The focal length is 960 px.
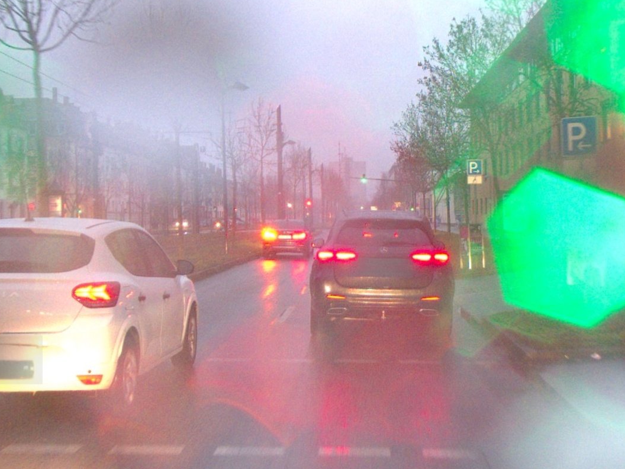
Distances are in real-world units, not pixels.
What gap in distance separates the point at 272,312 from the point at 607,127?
664 cm

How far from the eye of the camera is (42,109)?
17.4 m

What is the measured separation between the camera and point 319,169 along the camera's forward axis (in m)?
11.5

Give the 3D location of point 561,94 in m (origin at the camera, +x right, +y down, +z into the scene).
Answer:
(3.97, -2.13, 14.93)

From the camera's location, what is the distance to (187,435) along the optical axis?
22.3 ft

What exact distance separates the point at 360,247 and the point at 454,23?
20.3 meters

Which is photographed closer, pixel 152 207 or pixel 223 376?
pixel 152 207

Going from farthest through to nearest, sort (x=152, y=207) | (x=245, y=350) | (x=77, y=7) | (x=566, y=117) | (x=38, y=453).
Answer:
1. (x=77, y=7)
2. (x=566, y=117)
3. (x=245, y=350)
4. (x=152, y=207)
5. (x=38, y=453)

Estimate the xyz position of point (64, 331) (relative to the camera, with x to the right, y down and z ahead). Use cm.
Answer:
(-165, 62, 655)

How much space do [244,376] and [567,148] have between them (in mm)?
7863

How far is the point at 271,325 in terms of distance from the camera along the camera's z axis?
1137 cm

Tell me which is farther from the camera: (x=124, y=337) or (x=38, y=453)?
(x=124, y=337)

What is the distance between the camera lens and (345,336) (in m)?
11.5

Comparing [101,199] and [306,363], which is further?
[306,363]

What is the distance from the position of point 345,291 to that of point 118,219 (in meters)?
4.38

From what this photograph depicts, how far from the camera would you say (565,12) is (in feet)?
48.3

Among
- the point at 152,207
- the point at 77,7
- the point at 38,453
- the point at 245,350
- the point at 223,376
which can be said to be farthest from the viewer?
the point at 77,7

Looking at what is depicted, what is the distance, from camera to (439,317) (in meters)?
11.4

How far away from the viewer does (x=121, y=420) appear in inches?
266

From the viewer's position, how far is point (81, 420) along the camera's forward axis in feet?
21.5

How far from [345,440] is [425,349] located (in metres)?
1.41

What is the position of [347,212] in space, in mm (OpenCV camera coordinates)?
(417, -255, 11548)

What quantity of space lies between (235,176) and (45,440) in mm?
36840
